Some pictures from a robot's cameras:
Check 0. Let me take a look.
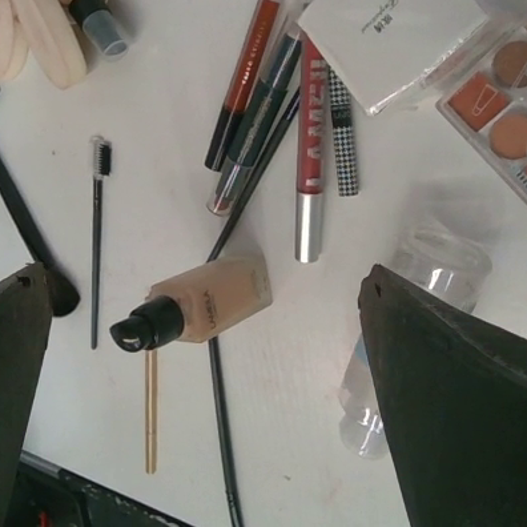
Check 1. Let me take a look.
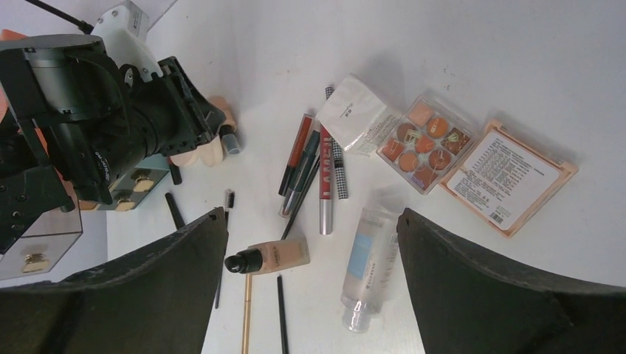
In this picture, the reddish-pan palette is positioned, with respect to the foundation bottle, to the right.
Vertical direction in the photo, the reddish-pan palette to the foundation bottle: down.
